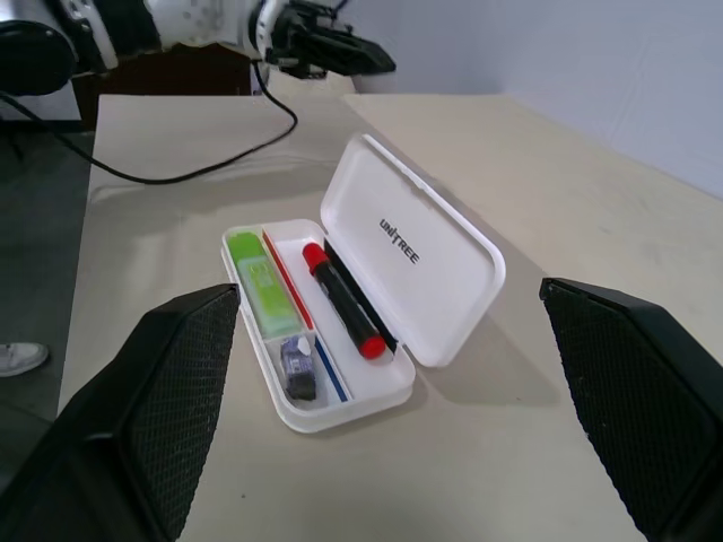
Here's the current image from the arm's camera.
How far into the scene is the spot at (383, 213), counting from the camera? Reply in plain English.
Its depth is about 33.2 cm.
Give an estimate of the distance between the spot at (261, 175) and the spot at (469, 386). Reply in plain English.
My estimate is 33.1 cm.
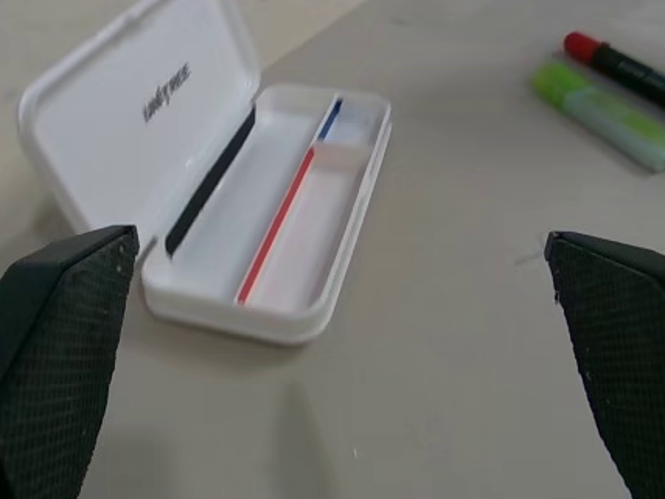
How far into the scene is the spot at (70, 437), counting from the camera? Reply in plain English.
Its depth is about 7.5 cm.
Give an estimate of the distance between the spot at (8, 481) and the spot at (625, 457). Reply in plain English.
My estimate is 7.4 cm.
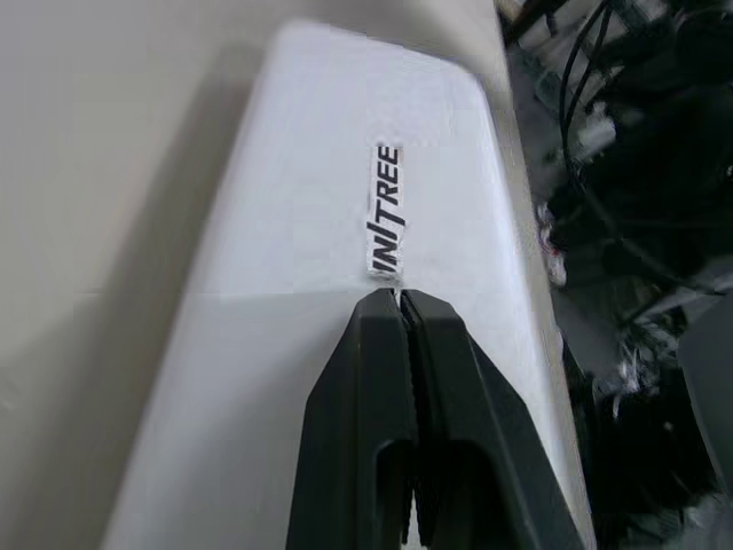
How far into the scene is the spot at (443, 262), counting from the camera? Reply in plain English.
Its depth is about 11.4 cm.
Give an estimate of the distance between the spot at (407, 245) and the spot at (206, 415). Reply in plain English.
My estimate is 6.0 cm.
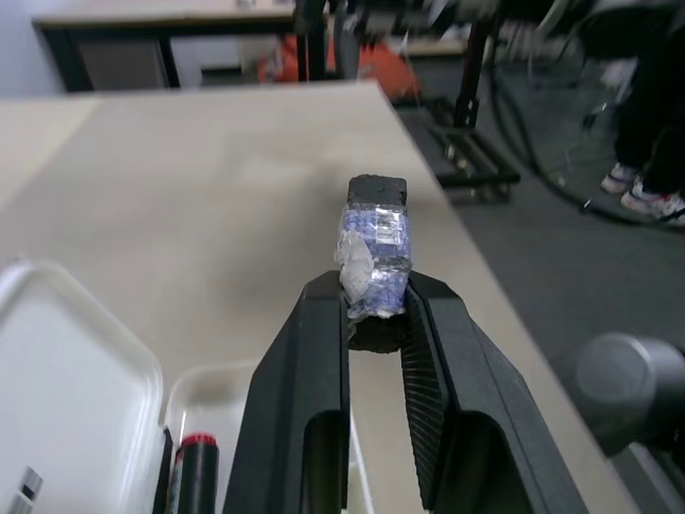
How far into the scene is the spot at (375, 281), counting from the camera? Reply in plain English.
Its depth is about 8.8 cm.
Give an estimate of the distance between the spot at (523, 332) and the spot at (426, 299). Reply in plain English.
My estimate is 17.2 cm.
